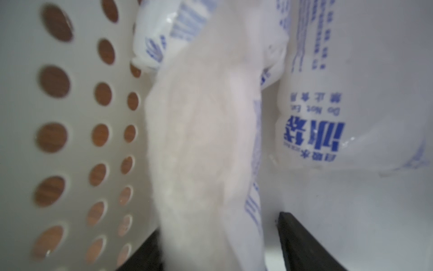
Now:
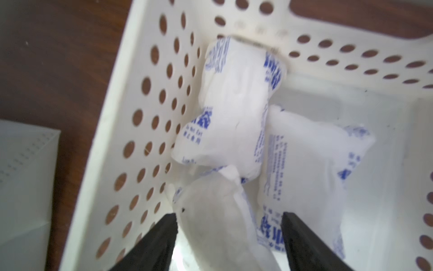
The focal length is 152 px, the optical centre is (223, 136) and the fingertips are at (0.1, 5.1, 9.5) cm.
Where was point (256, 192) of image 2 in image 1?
[277, 90]
